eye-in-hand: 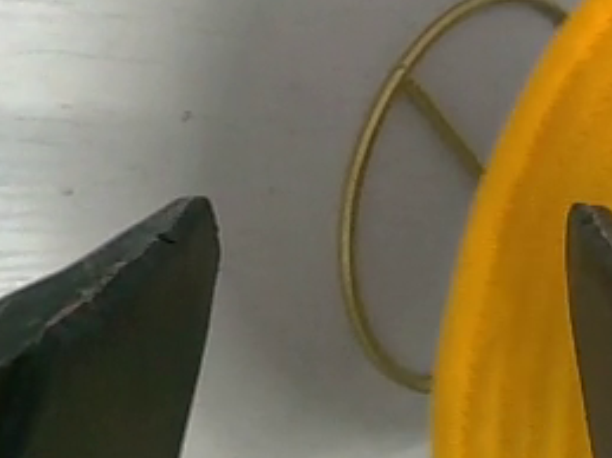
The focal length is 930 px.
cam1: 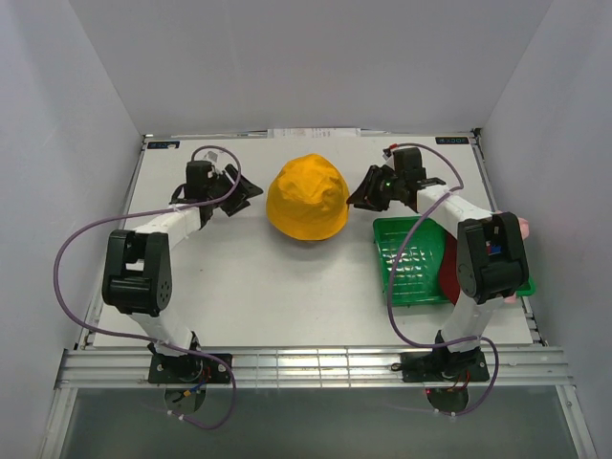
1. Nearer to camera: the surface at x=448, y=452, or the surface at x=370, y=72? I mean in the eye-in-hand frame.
The surface at x=448, y=452 sits closer.
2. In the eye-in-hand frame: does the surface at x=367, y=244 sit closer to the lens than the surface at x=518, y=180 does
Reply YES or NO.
NO
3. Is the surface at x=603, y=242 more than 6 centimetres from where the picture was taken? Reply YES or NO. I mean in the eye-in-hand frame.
YES
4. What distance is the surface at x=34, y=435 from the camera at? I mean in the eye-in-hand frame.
Close to 9.1 centimetres.
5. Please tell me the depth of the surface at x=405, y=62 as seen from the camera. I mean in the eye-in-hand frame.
Close to 28.0 centimetres.
